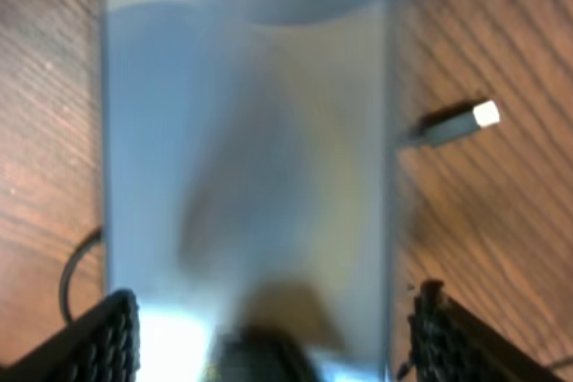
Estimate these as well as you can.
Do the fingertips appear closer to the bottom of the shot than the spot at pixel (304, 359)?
No.

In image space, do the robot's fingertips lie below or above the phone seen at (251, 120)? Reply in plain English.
In the image, the robot's fingertips are below the phone seen at (251, 120).

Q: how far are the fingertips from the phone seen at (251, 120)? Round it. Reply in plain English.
That's about 9 centimeters.

